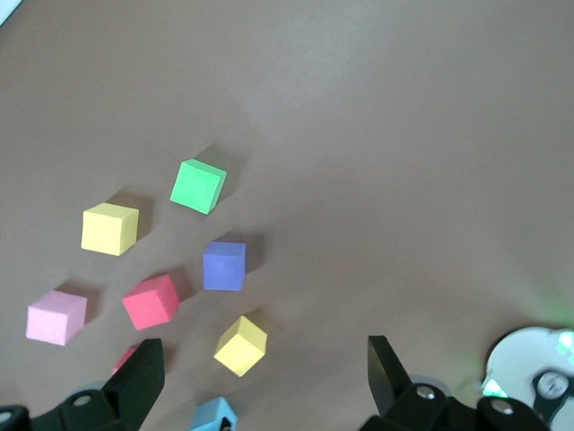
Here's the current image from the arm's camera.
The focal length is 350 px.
Q: From this vantage point, how far off is the spot at pixel (x=203, y=367)?
(a) 325 millimetres
(b) 662 millimetres
A: (b)
Q: Judge whether the spot at pixel (x=378, y=353) lies more than 60 millimetres away from the camera.
(a) Yes
(b) No
A: (a)
Q: How much extra depth does the spot at pixel (x=188, y=387) have over the spot at pixel (x=481, y=39)?
(a) 76 millimetres
(b) 162 millimetres
A: (b)
Q: Find the distance between the spot at pixel (x=36, y=46) and the camera.
(a) 2936 millimetres
(b) 1649 millimetres
(c) 520 millimetres
(d) 926 millimetres
A: (c)
Q: Checking: how far is the spot at pixel (x=332, y=162) from my camera right now?
(a) 560 millimetres
(b) 322 millimetres
A: (a)
Q: Let me know the depth of the spot at pixel (x=153, y=22).
(a) 804 millimetres
(b) 510 millimetres
A: (b)
